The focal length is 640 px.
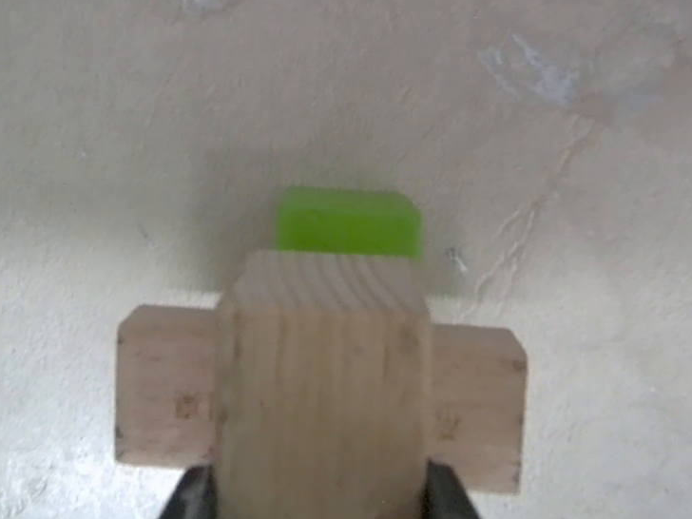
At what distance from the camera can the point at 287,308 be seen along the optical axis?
87 mm

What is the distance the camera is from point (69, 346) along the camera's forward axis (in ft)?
0.54

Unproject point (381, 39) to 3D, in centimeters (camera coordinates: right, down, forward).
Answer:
(0.8, -5.1, 15.1)

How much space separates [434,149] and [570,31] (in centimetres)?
4.2

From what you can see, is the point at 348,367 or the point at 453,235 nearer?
the point at 348,367

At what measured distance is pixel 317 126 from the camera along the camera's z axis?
6.11 inches

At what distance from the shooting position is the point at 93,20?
14.7cm

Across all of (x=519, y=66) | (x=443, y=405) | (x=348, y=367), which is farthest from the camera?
(x=519, y=66)

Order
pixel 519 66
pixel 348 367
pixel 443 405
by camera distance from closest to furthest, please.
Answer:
pixel 348 367 < pixel 443 405 < pixel 519 66

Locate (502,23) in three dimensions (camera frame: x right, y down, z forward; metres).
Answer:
(0.038, -0.054, 0.152)

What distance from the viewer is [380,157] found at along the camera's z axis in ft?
0.52

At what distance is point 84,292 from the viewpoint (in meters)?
0.16

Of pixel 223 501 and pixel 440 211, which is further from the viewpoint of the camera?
pixel 440 211

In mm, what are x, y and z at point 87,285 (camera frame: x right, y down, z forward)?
(-65, 5, 162)

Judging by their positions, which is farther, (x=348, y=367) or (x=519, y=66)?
(x=519, y=66)

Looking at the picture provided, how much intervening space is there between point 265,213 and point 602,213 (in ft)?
0.27

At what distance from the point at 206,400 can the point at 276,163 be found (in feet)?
0.19

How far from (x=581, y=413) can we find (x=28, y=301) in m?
0.14

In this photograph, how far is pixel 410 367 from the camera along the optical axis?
0.288ft

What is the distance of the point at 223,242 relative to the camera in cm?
16.0

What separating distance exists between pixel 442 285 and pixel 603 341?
43 millimetres

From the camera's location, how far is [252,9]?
0.15 m

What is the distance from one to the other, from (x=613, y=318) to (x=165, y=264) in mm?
113
